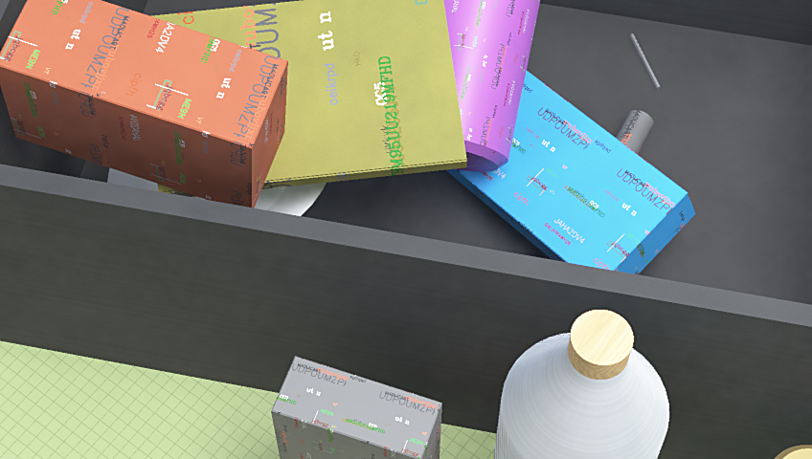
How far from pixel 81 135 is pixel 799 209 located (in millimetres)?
537

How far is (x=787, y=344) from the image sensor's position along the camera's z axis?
82.7 cm

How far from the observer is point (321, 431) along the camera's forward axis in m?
0.829

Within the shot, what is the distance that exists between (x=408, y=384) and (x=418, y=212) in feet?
0.571

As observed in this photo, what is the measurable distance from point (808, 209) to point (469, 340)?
13.49 inches

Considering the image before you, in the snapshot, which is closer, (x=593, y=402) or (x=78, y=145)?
(x=593, y=402)

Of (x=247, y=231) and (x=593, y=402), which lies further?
(x=247, y=231)

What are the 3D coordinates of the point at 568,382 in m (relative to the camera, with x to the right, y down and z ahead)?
(0.080, 0.076, 0.719)

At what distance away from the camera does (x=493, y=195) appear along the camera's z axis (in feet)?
3.467

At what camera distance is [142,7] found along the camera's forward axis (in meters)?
1.199

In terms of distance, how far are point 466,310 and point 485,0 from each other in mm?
247

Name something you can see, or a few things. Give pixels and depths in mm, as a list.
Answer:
- box (146, 97): 855 mm

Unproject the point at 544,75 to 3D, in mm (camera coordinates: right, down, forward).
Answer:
(111, -124, 1170)

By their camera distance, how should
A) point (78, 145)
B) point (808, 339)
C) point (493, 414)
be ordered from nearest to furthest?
point (808, 339) → point (78, 145) → point (493, 414)

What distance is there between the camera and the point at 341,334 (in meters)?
0.930

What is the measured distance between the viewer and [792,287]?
1.068m

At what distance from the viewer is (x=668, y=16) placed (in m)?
1.191

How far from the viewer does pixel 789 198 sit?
3.636 feet
